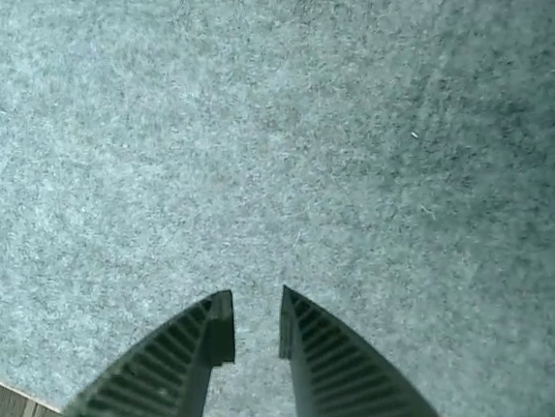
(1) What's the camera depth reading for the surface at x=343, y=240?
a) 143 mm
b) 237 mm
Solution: b
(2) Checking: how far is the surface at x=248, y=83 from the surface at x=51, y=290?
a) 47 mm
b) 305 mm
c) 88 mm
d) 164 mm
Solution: d
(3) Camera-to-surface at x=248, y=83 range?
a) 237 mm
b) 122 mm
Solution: a
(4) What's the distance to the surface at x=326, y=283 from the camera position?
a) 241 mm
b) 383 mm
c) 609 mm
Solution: a
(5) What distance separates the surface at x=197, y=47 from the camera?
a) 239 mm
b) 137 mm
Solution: a
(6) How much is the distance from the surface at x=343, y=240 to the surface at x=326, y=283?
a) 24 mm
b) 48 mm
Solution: a
